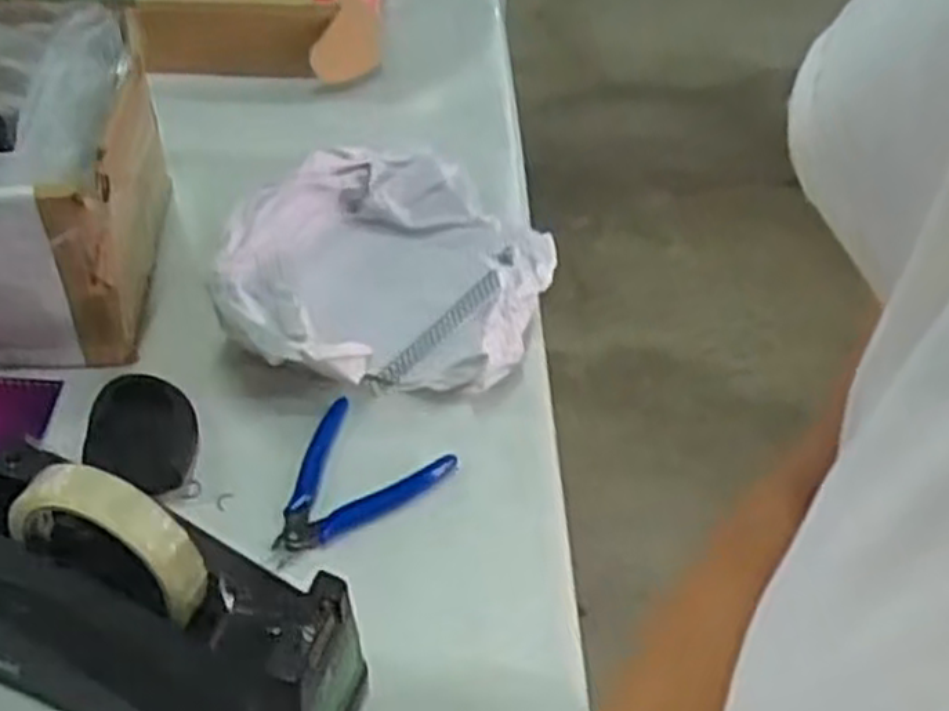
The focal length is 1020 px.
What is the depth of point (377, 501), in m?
0.608
